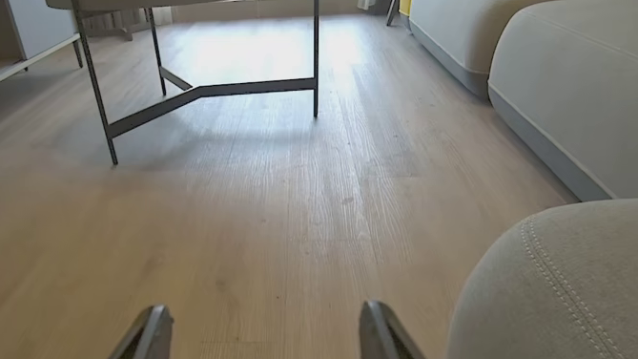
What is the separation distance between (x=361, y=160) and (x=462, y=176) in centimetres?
25.8

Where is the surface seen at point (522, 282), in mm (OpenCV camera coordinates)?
(162, 83, 390)

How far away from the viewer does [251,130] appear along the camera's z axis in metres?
1.55

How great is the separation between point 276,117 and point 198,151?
1.093 ft

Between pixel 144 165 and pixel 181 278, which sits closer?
pixel 181 278

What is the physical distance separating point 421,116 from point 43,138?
1.28 m

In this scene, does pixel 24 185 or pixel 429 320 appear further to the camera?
pixel 24 185

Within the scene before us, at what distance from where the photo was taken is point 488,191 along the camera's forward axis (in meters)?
1.16

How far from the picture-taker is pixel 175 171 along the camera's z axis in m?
1.30

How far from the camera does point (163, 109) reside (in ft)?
4.92

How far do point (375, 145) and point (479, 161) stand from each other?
0.28 meters

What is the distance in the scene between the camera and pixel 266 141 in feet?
4.81

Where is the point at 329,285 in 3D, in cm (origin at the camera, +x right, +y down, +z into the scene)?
(2.1, 19.8, 86.7)

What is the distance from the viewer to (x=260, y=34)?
280.2 cm

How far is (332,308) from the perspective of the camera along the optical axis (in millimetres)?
814

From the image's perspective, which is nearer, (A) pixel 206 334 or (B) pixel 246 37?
(A) pixel 206 334

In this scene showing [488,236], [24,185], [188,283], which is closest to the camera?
[188,283]

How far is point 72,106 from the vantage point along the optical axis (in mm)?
1852

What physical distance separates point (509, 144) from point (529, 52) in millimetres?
249

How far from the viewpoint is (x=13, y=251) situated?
3.197 feet

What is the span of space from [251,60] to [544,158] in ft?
4.89

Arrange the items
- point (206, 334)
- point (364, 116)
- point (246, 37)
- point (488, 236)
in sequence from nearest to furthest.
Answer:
point (206, 334) < point (488, 236) < point (364, 116) < point (246, 37)

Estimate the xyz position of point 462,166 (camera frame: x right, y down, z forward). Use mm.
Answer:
(366, -29, 1282)
